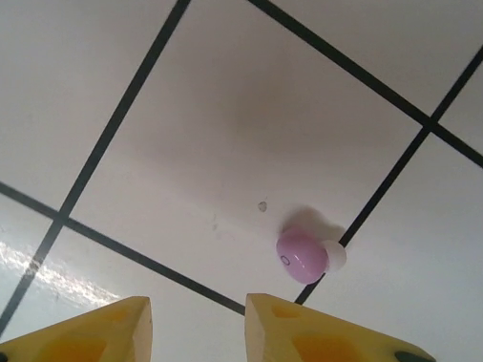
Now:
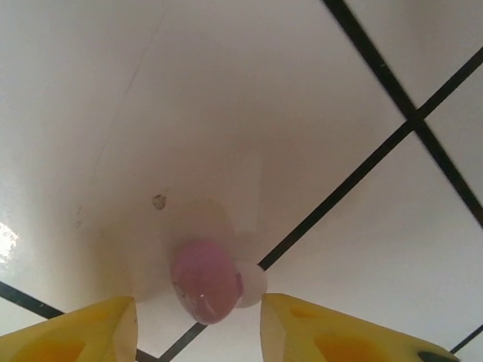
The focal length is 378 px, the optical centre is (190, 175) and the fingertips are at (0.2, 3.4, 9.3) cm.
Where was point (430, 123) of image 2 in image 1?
[444, 124]
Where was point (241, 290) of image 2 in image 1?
[327, 260]
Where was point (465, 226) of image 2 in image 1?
out of view
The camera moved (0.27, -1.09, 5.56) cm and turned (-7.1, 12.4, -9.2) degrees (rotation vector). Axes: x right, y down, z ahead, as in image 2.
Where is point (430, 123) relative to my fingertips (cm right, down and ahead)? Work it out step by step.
Match in image 1: (444, 124)
Lens distortion: small
With the camera's turn undone = (444, 124) rotated by (7.1, -12.4, 9.2) degrees = (350, 115)
Parallax in x = 350 − 430 = -80 px
Pixels from centre = 350 − 190 = 160 px
Depth = (focal length × move right − pixels from centre × move ahead) / parallax = (378 × 0.27 − 160 × 5.56) / (-80) = (102.06 − 889.6) / (-80) = -787.54 / (-80) = 9.8 cm
Right of the camera = (x − centre x) × depth / focal length = (430 − 190) × 9.8 / 378 = 6.2 cm
Down from the camera = (y − centre y) × depth / focal length = (123 − 175) × 9.8 / 378 = -1.3 cm
From the fingertips = (right, down, depth) − fingertips = (6.2, -1.3, 9.8) − (0.2, 3.4, 9.3) = (6.0, -4.7, 0.5) cm
Would closing now pinch that exact spot? no
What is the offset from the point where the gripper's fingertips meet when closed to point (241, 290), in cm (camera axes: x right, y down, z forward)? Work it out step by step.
Match in image 1: (327, 260)
Lens distortion: small
With the camera's turn undone = (327, 260) rotated by (7.1, -12.4, 9.2) degrees = (228, 222)
Parallax in y = 222 − 290 = -68 px
Pixels from centre = 222 − 175 = 47 px
Depth = (focal length × move down − pixels from centre × move ahead) / parallax = (378 × (-1.09) − 47 × 5.56) / (-68) = (-412.02 − 261.32) / (-68) = -673.34 / (-68) = 9.9 cm
Right of the camera = (x − centre x) × depth / focal length = (241 − 190) × 9.9 / 378 = 1.3 cm
Down from the camera = (y − centre y) × depth / focal length = (290 − 175) × 9.9 / 378 = 3.0 cm
From the fingertips = (right, down, depth) − fingertips = (1.3, 3.0, 9.9) − (0.2, 3.4, 9.3) = (1.1, -0.4, 0.6) cm
Would closing now pinch that exact spot? maybe
